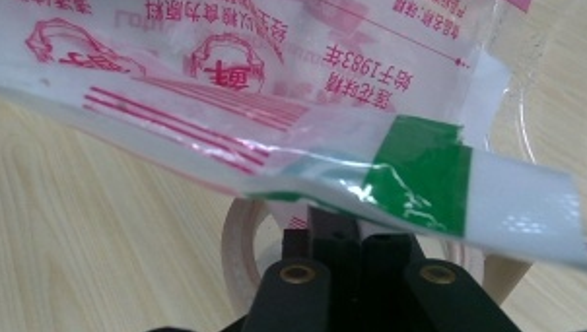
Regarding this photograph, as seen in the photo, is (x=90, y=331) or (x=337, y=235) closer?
(x=337, y=235)

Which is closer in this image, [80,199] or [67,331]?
[67,331]

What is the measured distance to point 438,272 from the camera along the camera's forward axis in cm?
7.5

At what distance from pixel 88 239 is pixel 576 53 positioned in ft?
1.29

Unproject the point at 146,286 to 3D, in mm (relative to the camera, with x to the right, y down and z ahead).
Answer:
(-75, 62, 218)

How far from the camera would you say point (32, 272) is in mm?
224

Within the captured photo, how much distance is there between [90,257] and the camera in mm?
230

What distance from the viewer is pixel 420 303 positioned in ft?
0.22

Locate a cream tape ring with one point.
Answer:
(249, 247)

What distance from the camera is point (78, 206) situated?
0.25m

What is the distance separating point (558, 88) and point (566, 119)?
0.04m

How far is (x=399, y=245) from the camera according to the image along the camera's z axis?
8.1cm

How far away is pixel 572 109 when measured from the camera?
0.30 m

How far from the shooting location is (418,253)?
8.4 centimetres

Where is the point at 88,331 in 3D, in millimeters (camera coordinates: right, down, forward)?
(-99, 80, 203)

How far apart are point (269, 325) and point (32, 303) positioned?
0.668 ft

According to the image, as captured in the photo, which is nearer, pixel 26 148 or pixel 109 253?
pixel 109 253
